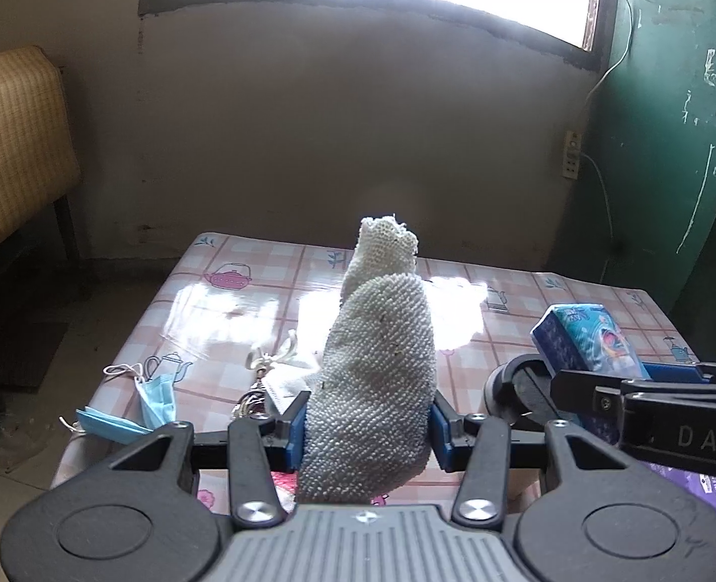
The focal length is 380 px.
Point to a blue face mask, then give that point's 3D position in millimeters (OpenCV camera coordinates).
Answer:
(162, 396), at (-186, 97, 310)

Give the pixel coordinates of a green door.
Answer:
(682, 121)

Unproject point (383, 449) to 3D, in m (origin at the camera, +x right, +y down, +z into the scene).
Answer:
(0.008, 0.049, 0.110)

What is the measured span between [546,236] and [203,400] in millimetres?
1300

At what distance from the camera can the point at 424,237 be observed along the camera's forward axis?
4.034 ft

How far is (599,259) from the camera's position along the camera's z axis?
1025 mm

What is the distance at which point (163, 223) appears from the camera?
1.09 metres

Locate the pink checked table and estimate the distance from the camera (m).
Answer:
[230, 317], 0.441 m

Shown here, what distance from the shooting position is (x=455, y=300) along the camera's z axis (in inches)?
20.77

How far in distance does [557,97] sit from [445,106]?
0.39 meters

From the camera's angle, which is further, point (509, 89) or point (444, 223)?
point (444, 223)

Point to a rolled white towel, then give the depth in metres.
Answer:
(376, 373), 0.122 metres

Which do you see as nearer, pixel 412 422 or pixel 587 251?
pixel 412 422

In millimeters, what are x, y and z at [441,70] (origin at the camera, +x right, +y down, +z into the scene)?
(231, -638, 927)

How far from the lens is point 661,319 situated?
1.808ft

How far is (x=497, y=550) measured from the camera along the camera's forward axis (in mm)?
46

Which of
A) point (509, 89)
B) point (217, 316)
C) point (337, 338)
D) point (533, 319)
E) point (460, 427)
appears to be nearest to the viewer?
point (460, 427)

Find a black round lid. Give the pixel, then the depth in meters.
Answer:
[522,393], 0.235 meters

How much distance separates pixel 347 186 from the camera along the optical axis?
3.632ft

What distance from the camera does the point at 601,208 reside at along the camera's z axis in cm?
100.8

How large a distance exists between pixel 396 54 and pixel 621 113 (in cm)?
71.4

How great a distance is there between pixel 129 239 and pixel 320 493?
1.28m
